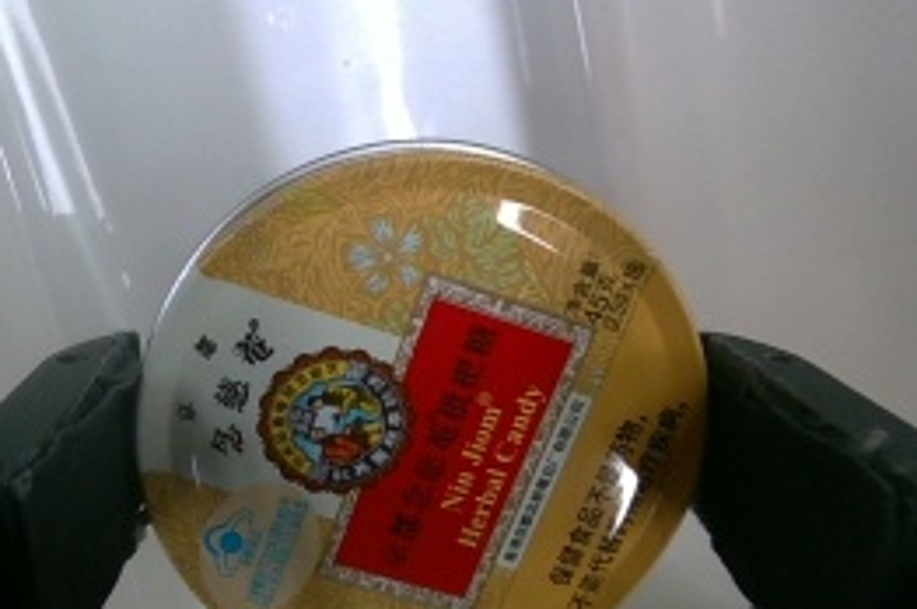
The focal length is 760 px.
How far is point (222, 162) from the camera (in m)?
0.189
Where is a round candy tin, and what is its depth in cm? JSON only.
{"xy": [421, 414], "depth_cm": 7.8}
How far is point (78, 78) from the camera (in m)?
0.181
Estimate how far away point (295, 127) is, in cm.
18.9
